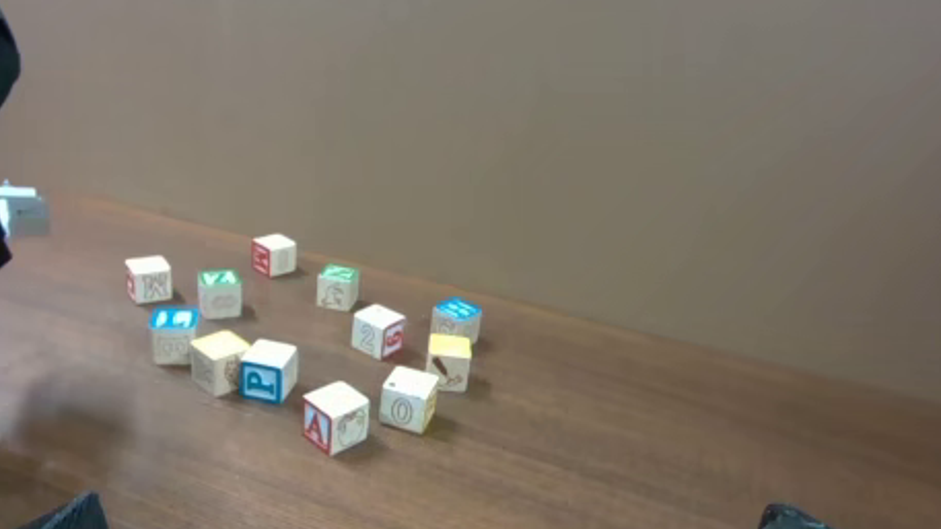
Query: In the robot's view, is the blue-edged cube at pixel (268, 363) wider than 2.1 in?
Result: no
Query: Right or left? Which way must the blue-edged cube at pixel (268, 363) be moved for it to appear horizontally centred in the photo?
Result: right
